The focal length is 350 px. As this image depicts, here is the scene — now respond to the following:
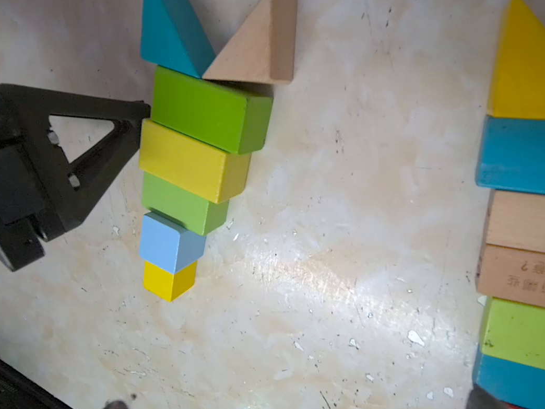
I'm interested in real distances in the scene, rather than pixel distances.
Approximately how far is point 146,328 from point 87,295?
2.65 inches

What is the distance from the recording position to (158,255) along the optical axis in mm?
233

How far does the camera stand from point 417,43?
0.168 meters

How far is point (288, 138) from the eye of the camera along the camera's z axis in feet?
0.686

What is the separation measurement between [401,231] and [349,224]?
0.030 metres

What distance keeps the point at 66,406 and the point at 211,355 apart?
23.4 cm

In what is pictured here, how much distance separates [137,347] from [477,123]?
0.304m

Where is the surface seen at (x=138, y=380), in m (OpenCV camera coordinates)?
(-0.120, 0.149, 0.323)

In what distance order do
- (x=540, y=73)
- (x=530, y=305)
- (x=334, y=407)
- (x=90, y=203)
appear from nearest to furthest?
(x=540, y=73)
(x=530, y=305)
(x=90, y=203)
(x=334, y=407)

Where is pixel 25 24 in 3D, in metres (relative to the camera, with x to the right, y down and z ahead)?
(-0.183, -0.124, 0.284)

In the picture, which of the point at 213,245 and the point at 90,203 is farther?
the point at 213,245

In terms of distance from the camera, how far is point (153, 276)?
0.798ft

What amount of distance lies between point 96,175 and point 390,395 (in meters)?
0.213

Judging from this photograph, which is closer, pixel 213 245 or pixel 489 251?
pixel 489 251

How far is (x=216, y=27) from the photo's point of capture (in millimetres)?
215

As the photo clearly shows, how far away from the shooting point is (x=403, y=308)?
0.199 metres

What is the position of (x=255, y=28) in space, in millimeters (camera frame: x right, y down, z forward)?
(-8, -79, 175)

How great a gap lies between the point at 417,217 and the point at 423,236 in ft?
0.034

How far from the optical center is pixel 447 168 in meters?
0.173

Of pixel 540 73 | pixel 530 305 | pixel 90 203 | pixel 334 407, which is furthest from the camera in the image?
pixel 334 407

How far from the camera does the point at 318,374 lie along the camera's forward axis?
0.771ft

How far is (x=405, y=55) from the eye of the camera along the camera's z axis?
172 mm

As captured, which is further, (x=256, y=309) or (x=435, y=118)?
(x=256, y=309)
